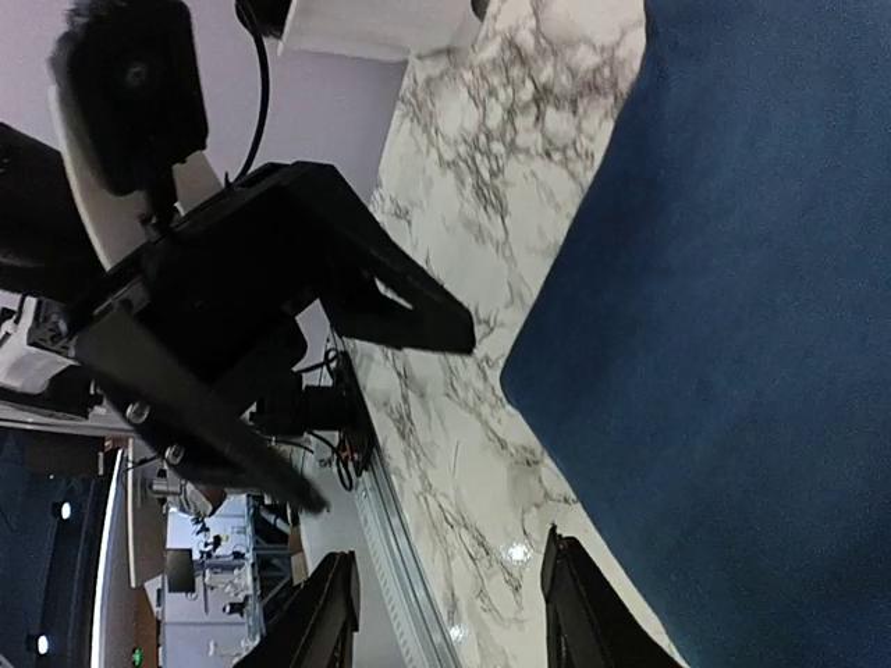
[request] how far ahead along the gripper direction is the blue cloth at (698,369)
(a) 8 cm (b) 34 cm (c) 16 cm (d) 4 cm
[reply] a
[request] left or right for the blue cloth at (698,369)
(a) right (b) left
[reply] a
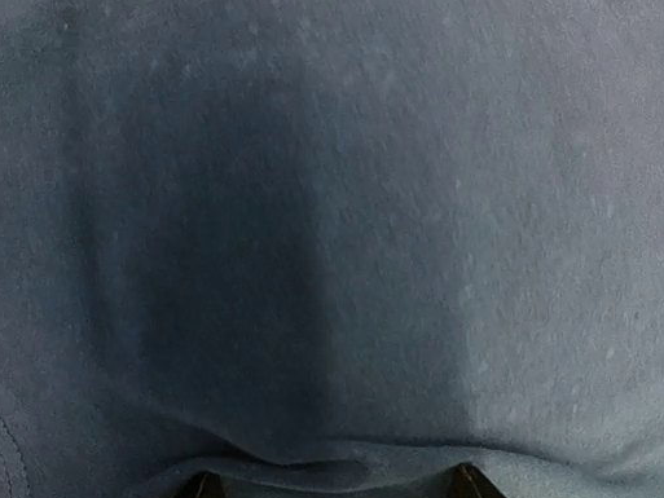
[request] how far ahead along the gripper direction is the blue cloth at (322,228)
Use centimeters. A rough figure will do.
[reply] 2 cm
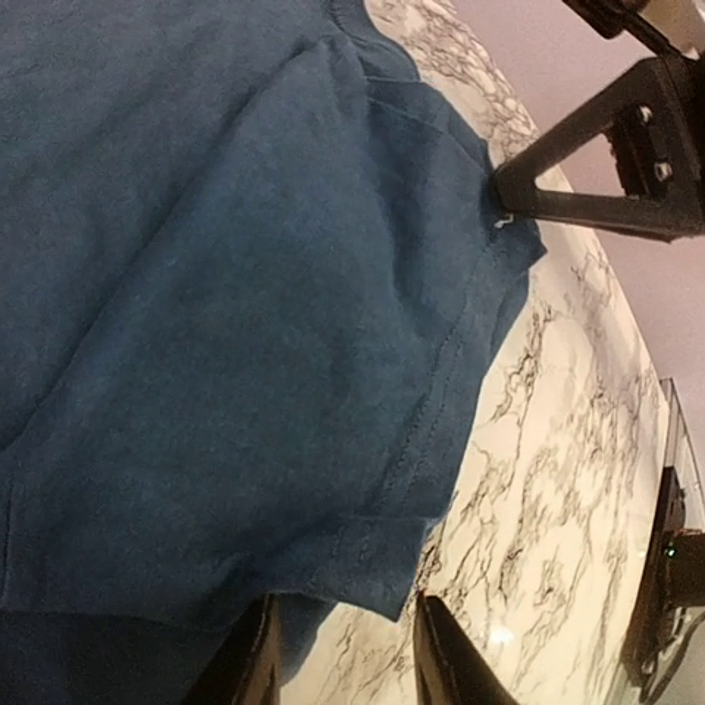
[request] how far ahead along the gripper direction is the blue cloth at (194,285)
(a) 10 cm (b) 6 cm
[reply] b
